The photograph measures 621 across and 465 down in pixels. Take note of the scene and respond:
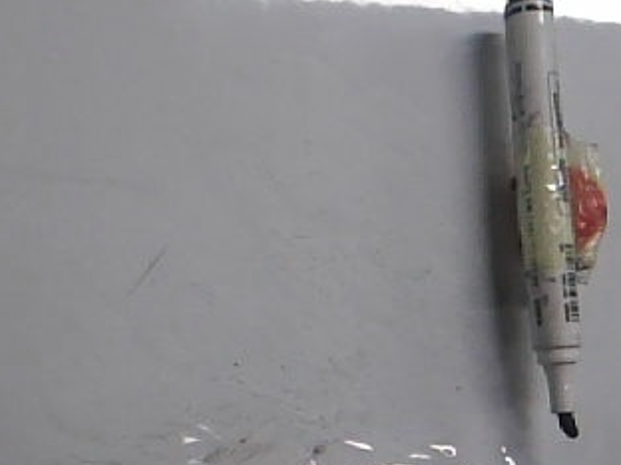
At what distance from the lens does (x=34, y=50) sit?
10.79 inches

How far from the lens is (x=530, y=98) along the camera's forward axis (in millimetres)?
294

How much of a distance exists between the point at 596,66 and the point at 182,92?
0.131 meters

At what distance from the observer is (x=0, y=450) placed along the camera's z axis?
0.260 m

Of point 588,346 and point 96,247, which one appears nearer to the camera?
point 96,247

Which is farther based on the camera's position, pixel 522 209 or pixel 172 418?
pixel 522 209

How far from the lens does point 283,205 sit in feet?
0.931

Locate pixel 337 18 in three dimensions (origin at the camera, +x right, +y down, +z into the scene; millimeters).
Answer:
(8, -63, 295)

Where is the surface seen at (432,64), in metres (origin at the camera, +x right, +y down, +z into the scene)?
(0.037, -0.051, 0.299)

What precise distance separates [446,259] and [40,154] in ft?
0.391

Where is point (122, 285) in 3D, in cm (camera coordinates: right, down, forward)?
(-5.1, 1.5, 27.1)

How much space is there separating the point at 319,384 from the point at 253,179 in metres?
0.062

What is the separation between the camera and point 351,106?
0.292 metres

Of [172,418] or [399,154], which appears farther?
[399,154]

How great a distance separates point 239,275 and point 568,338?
9.6 cm

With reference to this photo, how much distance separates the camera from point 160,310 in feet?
0.894

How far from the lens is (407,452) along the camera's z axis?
0.927 feet

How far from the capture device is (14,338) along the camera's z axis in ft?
0.865

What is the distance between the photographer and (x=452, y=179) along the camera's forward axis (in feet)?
0.972

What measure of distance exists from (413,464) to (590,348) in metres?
0.067

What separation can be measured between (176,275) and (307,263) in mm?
38
